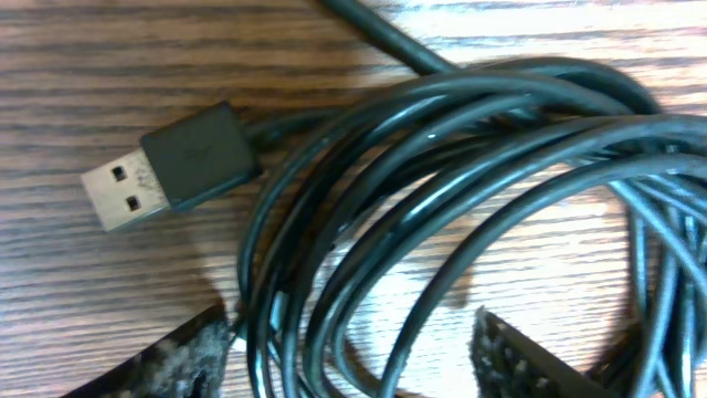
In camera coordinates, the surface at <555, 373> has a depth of 62 millimetres.
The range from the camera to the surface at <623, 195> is 83 millimetres.
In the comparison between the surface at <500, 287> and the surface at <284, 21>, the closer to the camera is the surface at <284, 21>.
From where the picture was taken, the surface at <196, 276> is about 89 millimetres away.
